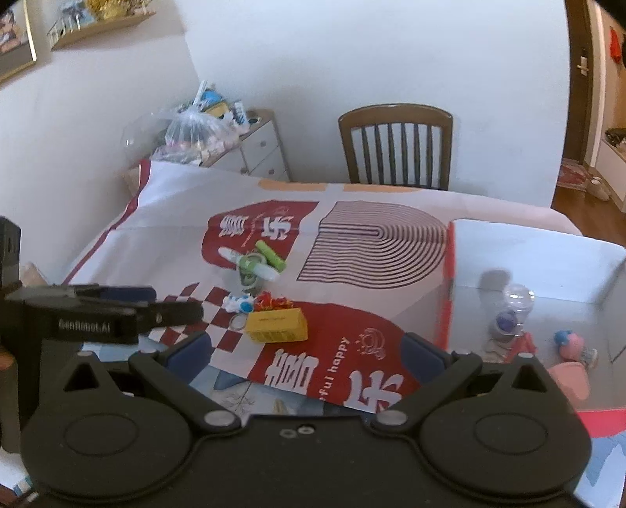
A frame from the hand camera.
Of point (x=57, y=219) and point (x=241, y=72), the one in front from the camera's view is point (x=57, y=219).
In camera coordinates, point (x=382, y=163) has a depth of 1158 millimeters.
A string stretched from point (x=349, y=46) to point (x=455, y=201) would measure 823 millimeters.
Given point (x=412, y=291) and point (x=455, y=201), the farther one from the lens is point (x=455, y=201).
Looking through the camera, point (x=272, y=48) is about 966 millimeters away.
